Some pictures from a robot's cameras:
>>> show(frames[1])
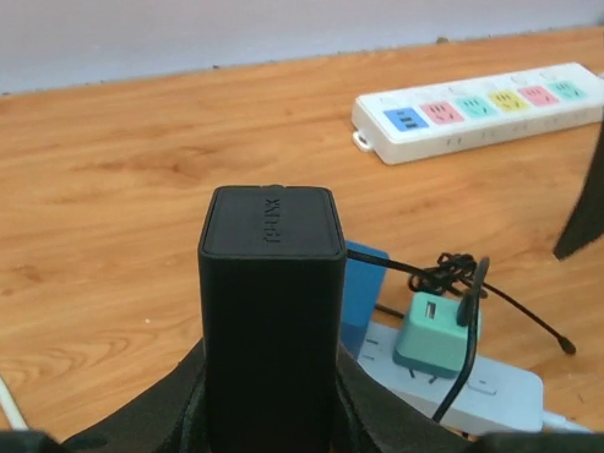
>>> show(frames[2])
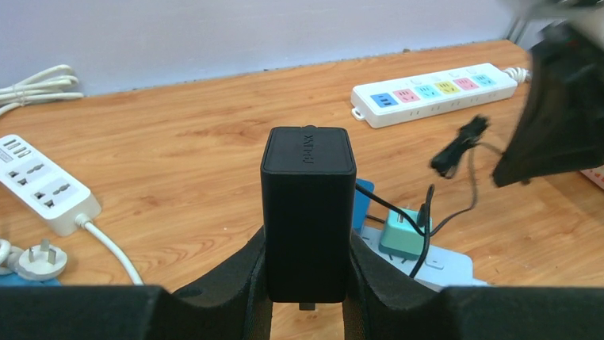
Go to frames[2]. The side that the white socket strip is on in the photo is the right.
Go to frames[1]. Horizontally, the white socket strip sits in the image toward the right.
